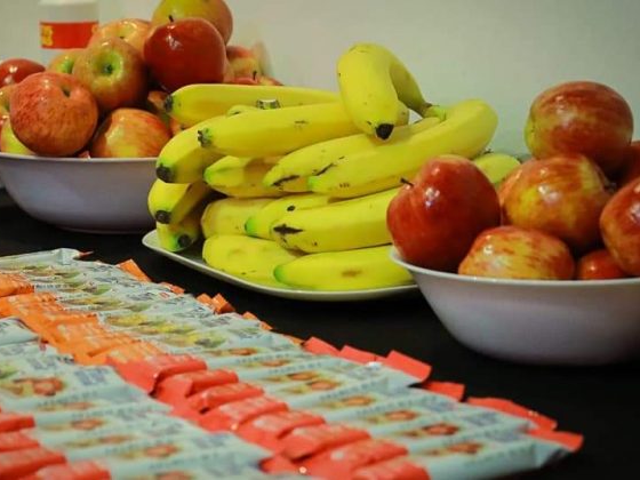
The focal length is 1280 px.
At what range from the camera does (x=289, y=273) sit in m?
1.21

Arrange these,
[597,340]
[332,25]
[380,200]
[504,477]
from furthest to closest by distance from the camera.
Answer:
[332,25] → [380,200] → [597,340] → [504,477]

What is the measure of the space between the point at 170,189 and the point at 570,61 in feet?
1.48

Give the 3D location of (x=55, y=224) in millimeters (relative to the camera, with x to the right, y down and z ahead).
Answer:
(-328, -19, 1582)

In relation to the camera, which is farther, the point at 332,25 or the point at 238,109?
the point at 332,25

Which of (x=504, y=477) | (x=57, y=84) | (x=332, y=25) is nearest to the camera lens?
(x=504, y=477)

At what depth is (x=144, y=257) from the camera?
145 cm

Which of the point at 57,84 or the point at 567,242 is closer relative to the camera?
the point at 567,242

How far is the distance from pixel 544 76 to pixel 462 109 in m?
0.15

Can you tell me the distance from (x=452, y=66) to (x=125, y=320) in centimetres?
61

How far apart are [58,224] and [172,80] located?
227 millimetres

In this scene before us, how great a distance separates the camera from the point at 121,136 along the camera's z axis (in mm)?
1490

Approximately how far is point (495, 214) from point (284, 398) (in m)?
0.27

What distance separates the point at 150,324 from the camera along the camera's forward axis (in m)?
1.12

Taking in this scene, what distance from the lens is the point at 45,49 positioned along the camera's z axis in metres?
1.98

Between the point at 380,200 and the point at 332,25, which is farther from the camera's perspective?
the point at 332,25

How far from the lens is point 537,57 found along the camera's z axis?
1427mm

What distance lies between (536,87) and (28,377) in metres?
0.71

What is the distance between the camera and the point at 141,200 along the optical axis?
1514mm

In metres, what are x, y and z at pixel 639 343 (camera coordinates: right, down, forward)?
(0.25, 0.08, 1.00)

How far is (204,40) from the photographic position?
60.1 inches

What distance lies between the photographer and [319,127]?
1.30 metres

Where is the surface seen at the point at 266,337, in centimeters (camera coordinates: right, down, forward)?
(-4, 8, 107)
